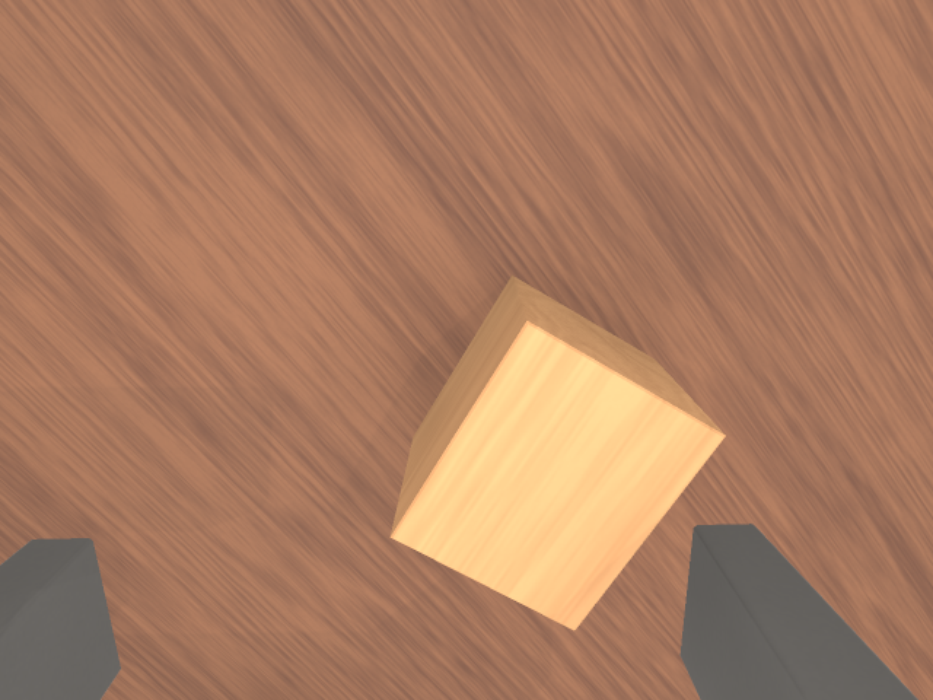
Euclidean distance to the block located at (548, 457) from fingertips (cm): 3
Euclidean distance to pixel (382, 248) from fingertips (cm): 7
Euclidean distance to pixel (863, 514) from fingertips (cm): 11
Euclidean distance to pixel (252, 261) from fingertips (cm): 7
